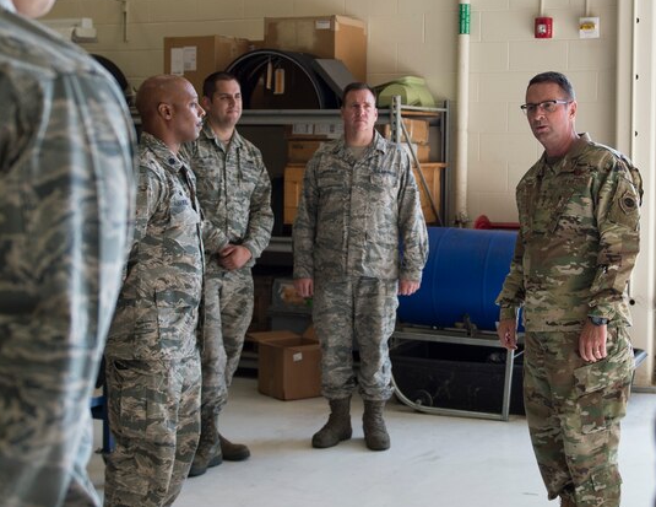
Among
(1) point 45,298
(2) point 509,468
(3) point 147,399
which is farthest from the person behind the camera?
(2) point 509,468

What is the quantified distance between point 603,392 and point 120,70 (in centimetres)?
487

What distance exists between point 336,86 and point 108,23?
2260 mm

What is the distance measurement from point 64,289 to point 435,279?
4826 mm

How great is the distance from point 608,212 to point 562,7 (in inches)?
123

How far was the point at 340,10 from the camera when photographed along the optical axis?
6917 mm

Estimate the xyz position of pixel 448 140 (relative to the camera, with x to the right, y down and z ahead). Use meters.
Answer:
(0.77, -0.72, 6.67)

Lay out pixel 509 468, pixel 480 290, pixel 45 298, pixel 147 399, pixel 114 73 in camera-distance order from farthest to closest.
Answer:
pixel 114 73 → pixel 480 290 → pixel 509 468 → pixel 147 399 → pixel 45 298

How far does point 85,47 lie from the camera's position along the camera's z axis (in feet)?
24.4

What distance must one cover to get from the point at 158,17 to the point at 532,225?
4528mm

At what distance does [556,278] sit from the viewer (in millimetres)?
3592

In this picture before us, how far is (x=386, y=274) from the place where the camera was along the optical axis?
535cm

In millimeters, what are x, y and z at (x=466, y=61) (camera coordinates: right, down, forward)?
(874, -1207, 6537)

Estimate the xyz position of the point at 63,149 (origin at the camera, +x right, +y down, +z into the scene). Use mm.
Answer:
(-273, -108, 1093)

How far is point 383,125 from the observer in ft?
20.4

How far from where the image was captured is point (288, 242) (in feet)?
21.3

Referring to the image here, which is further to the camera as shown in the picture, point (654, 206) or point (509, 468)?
point (654, 206)

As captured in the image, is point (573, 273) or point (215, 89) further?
point (215, 89)

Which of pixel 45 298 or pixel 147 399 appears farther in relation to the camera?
pixel 147 399

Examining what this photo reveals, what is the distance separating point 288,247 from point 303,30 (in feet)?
4.51

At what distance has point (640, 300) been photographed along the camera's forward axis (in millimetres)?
6178

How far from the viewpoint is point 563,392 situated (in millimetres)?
3563

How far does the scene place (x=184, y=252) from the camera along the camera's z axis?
3.41m
